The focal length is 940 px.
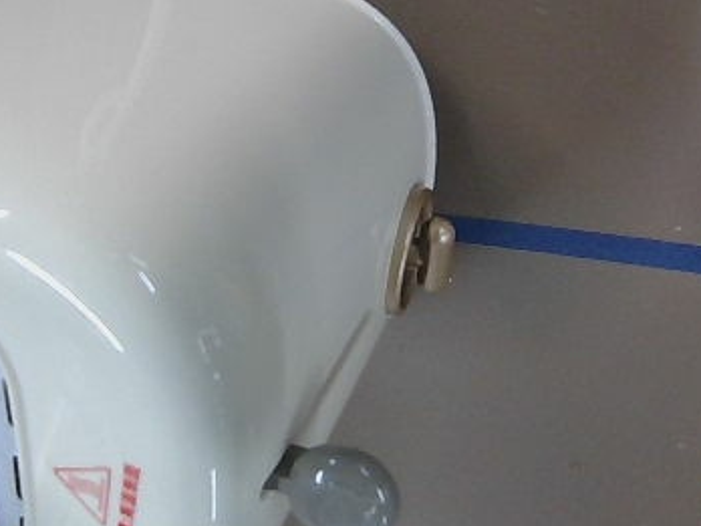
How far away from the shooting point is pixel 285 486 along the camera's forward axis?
198mm

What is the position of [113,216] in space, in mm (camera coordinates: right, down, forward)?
(-44, -9, 171)

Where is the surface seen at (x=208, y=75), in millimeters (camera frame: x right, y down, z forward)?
(-32, -42, 211)

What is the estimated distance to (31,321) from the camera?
16.9 cm

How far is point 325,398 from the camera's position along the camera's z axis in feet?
0.74

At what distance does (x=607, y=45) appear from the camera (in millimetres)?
278

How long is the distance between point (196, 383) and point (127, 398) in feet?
0.04

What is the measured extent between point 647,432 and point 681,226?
0.273 ft

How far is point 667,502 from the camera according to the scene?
35.5 centimetres

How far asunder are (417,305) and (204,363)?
0.579ft

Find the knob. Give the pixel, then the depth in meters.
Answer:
(341, 486), 0.193 meters

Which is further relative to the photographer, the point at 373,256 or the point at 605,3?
the point at 605,3

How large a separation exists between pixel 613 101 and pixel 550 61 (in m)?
0.02

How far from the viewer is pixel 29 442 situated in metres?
0.19

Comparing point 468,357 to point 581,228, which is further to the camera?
point 468,357

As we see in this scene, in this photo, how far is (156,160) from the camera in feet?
0.60

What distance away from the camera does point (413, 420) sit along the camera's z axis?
371mm

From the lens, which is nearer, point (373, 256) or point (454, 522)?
point (373, 256)
